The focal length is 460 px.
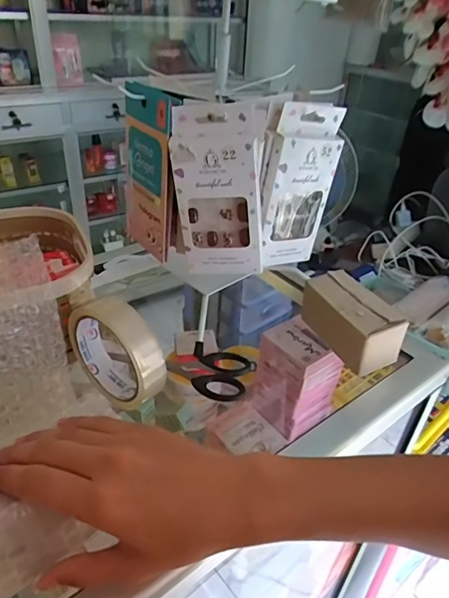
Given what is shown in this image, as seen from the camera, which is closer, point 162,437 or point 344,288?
point 162,437

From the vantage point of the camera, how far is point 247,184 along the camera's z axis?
36.8 cm

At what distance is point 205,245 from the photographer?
407 mm

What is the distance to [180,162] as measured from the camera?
36.7 centimetres

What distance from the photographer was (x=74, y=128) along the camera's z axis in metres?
1.633

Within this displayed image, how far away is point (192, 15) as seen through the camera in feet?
6.912

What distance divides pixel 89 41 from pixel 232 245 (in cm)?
187.6

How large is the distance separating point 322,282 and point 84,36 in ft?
6.138

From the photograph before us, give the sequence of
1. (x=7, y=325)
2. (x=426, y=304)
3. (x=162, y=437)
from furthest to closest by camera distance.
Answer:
(x=426, y=304), (x=7, y=325), (x=162, y=437)

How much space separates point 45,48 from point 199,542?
1787 millimetres

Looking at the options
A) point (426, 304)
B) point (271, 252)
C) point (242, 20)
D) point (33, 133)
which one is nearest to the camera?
point (271, 252)

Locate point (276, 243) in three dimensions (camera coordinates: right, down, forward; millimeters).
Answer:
(48, -51, 419)

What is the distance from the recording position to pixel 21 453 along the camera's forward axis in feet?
0.874

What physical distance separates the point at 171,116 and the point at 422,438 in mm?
626

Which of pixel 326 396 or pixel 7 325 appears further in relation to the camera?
pixel 326 396

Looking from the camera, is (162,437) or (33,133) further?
(33,133)

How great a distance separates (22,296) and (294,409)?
35.1cm

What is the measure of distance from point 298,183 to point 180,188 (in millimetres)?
103

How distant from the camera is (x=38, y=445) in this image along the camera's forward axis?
0.868ft

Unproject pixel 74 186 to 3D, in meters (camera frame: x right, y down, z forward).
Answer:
(-0.562, -0.425, 1.716)

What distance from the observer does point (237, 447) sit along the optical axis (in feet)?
1.908

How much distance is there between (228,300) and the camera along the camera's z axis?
76.9 centimetres

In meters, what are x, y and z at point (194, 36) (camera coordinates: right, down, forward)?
(-0.144, -1.283, 2.228)
